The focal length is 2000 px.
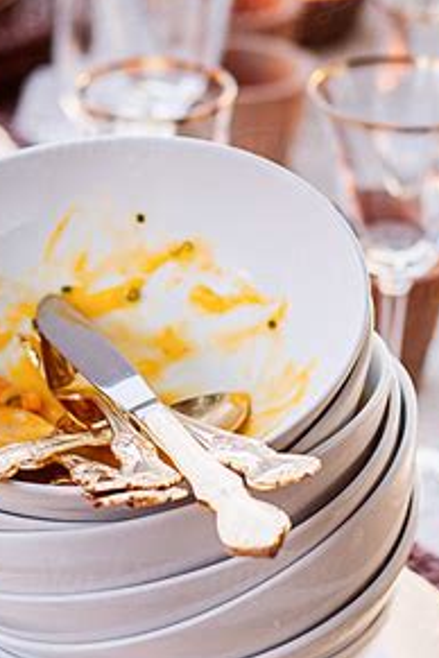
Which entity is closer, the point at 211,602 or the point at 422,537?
the point at 211,602

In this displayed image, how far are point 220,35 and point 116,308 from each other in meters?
0.44

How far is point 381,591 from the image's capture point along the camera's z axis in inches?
28.0

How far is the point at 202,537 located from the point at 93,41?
0.62 m

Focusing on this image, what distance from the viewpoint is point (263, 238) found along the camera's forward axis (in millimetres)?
795

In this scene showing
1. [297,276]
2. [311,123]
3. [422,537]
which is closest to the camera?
[297,276]

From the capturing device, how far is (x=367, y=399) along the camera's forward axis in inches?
28.8

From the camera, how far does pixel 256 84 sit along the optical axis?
127 centimetres

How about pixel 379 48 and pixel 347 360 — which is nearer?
pixel 347 360

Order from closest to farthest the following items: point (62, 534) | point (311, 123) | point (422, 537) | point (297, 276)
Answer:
point (62, 534)
point (297, 276)
point (422, 537)
point (311, 123)

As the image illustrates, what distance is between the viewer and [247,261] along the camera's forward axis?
799mm

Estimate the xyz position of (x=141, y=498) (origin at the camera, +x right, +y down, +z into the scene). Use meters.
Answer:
(-0.02, 0.05, 0.64)

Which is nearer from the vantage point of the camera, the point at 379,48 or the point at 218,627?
the point at 218,627

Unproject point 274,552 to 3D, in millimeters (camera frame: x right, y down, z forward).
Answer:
(17, 69, 621)

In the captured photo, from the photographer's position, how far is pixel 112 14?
1203 millimetres

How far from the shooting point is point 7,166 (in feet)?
2.67

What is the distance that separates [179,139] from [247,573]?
0.21 metres

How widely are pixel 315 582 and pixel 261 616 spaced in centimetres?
2

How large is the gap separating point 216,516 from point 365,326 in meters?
0.10

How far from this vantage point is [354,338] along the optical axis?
71cm

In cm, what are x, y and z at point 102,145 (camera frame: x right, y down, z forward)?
(-5, -7, 82)

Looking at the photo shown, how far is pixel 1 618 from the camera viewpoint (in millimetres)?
684

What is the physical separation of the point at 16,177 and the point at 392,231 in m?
0.26
